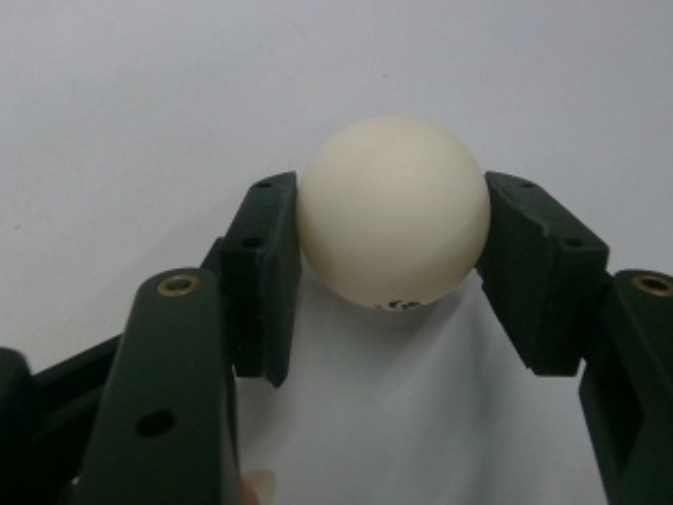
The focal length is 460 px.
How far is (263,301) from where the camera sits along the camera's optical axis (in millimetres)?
74

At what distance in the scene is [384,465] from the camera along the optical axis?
0.095 meters

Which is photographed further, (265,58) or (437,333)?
(265,58)

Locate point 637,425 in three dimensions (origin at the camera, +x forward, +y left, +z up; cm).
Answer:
(6.4, -4.3, -2.5)

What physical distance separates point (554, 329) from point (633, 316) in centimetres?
1.4

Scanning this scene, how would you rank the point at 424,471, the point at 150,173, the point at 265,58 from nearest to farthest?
the point at 424,471, the point at 150,173, the point at 265,58

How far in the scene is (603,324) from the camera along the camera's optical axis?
0.229 feet

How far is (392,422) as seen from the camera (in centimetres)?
9.9

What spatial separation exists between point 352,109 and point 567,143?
0.224ft

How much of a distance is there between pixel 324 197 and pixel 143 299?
3.2 cm

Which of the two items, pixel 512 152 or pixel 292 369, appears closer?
pixel 292 369

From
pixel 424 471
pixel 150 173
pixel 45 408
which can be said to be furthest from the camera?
pixel 150 173

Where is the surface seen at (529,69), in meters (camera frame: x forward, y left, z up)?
(0.152, -0.065, 0.062)

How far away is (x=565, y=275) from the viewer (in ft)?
0.229

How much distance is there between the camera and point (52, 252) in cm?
10.5

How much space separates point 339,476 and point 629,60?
0.171 metres

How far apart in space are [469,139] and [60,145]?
10.9 cm

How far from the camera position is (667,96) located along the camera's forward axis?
0.157m

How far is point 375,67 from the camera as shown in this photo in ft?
0.467

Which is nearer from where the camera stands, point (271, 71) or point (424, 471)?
point (424, 471)

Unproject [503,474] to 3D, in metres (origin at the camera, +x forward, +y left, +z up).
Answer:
(0.097, -0.036, -0.048)

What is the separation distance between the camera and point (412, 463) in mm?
96

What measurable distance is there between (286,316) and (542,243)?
46mm
